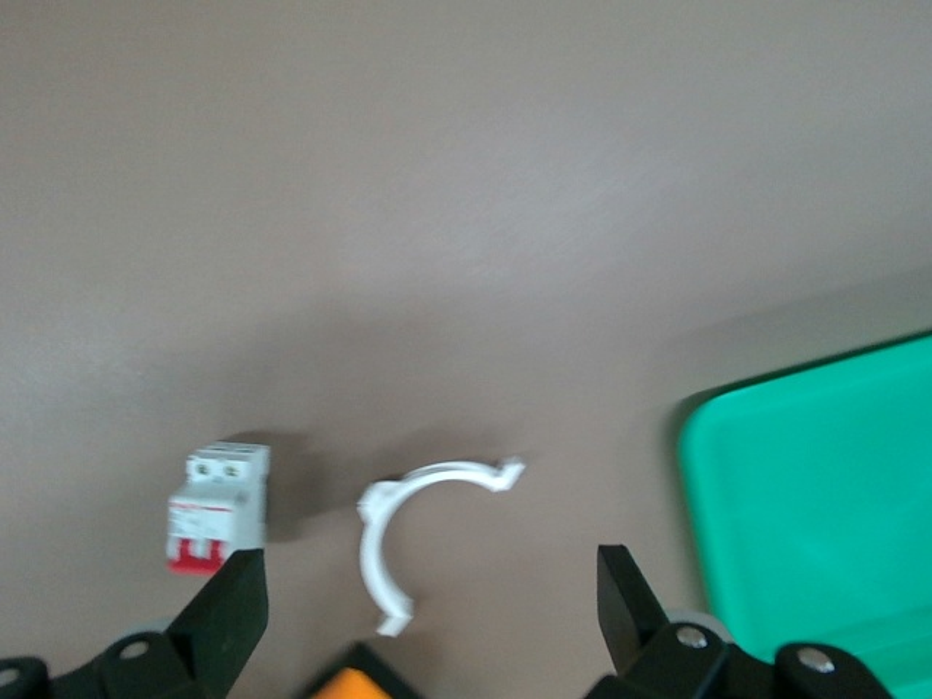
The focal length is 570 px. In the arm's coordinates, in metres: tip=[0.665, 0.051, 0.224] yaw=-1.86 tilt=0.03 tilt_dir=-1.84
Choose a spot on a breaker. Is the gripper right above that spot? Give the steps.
Breaker: at (220, 507)
Spot straight below the gripper: (439, 401)
Gap right in the image: about -0.132 m
Gap up in the image: about -0.053 m
Image right, in the arm's axes = (cos(yaw), sin(yaw)) = (cos(-1.86), sin(-1.86)) = (-0.285, -0.958)
Image up, in the arm's axes = (-sin(yaw), cos(yaw)) = (0.958, -0.285)
Move = gap right * image right + gap up * image up = -0.132 * (-0.285, -0.958) + (-0.053) * (0.958, -0.285) = (-0.013, 0.142) m
Target = tip + move = (0.665, 0.051) + (-0.013, 0.142) = (0.652, 0.193) m
Length of the move = sqrt((-0.013)^2 + 0.142^2) = 0.143 m
Lined up (within 0.02 m)? 0.143 >= 0.02, so no
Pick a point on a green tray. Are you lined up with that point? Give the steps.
Green tray: at (816, 497)
Spot straight below the gripper: (439, 401)
Gap right in the image: about 0.273 m
Gap up in the image: about -0.077 m
Image right, in the arm's axes = (cos(yaw), sin(yaw)) = (cos(-1.86), sin(-1.86)) = (-0.285, -0.958)
Image up, in the arm's axes = (-sin(yaw), cos(yaw)) = (0.958, -0.285)
Move = gap right * image right + gap up * image up = 0.273 * (-0.285, -0.958) + (-0.077) * (0.958, -0.285) = (-0.152, -0.240) m
Target = tip + move = (0.665, 0.051) + (-0.152, -0.240) = (0.513, -0.189) m
Length of the move = sqrt((-0.152)^2 + (-0.240)^2) = 0.284 m
Lined up (within 0.02 m)? 0.284 >= 0.02, so no
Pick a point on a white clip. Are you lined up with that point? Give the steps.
White clip: at (380, 503)
Spot straight below the gripper: (439, 401)
Gap right in the image: about -0.041 m
Gap up in the image: about -0.069 m
Image right, in the arm's axes = (cos(yaw), sin(yaw)) = (cos(-1.86), sin(-1.86)) = (-0.285, -0.958)
Image up, in the arm's axes = (-sin(yaw), cos(yaw)) = (0.958, -0.285)
Move = gap right * image right + gap up * image up = -0.041 * (-0.285, -0.958) + (-0.069) * (0.958, -0.285) = (-0.054, 0.059) m
Target = tip + move = (0.665, 0.051) + (-0.054, 0.059) = (0.611, 0.110) m
Length of the move = sqrt((-0.054)^2 + 0.059^2) = 0.080 m
Lined up (within 0.02 m)? 0.080 >= 0.02, so no
